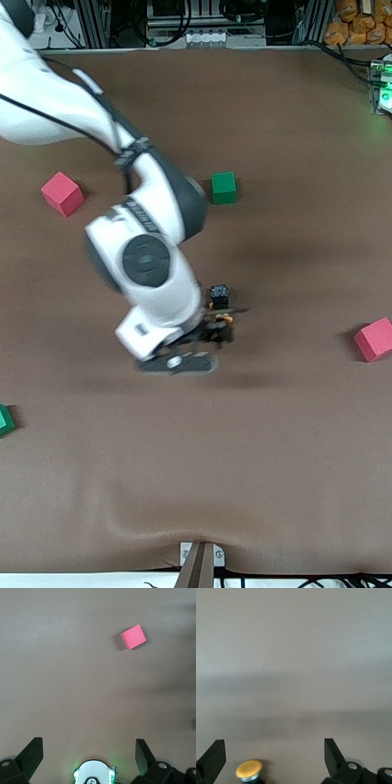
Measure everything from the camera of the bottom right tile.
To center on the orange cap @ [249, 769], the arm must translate left.
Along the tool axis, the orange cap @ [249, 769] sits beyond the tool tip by 9.5 cm.
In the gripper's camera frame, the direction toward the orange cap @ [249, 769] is down.
